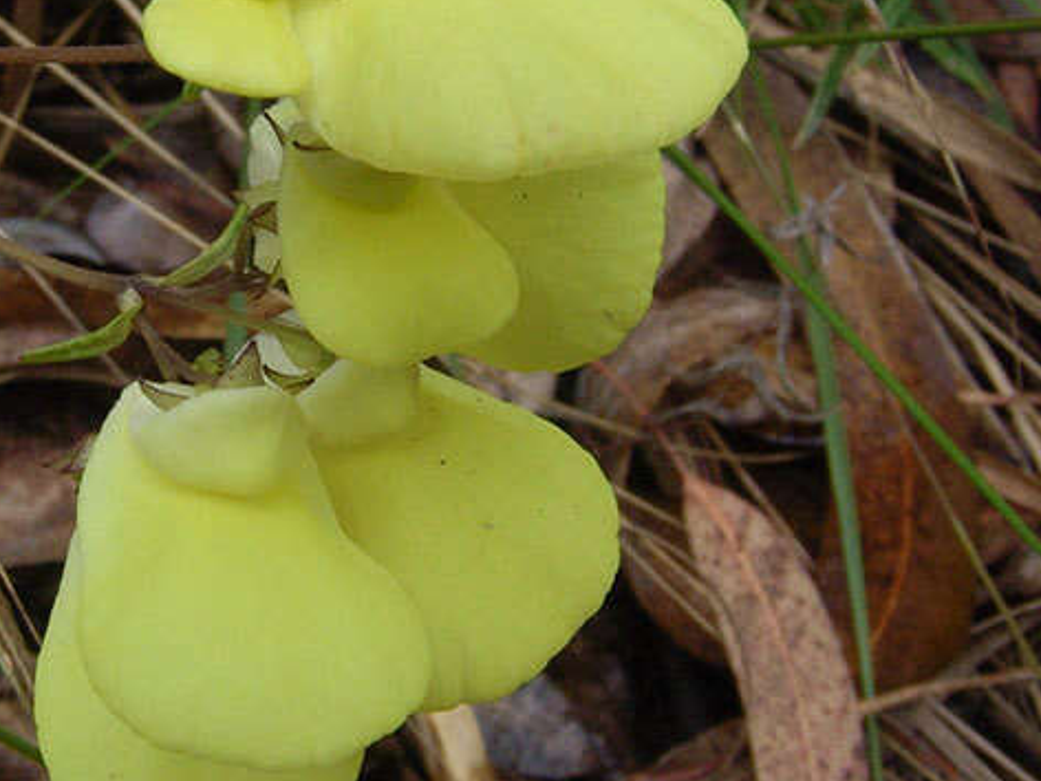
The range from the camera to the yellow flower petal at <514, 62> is 11.6 cm.
